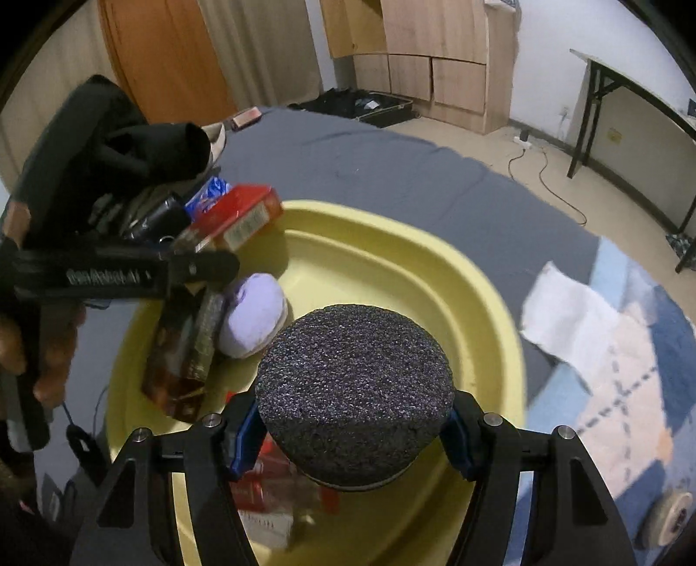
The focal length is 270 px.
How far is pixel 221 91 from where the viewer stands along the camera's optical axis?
1065 millimetres

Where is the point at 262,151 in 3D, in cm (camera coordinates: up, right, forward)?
(22.7, -13.8, 36.0)

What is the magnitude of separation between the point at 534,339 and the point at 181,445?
0.194 m

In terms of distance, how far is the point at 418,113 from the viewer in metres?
1.406

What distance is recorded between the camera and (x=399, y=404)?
0.075 metres

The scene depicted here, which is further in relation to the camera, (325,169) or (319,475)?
(325,169)

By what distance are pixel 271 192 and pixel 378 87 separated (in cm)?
186.5

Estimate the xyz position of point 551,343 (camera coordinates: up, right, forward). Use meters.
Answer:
(-0.030, 0.133, 0.141)

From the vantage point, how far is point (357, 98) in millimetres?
1343

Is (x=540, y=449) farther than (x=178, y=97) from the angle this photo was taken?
No

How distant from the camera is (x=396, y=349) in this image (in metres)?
0.086

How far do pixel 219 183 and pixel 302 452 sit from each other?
0.382m

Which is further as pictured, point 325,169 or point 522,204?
point 325,169

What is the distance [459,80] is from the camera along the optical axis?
1.023 metres

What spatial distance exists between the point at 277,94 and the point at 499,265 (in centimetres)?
182.7

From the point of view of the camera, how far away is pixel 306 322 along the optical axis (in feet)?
0.306

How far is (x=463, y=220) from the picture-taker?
219 millimetres

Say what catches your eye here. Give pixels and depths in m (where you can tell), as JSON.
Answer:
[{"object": "red cigarette box", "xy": [237, 217], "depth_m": 0.183}, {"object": "dark brown box", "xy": [182, 348]}, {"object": "red pack", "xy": [257, 487]}, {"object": "patterned quilt", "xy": [617, 392]}, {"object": "yellow tray", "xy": [391, 270]}, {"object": "round dark grey foam block", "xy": [355, 392], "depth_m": 0.077}]
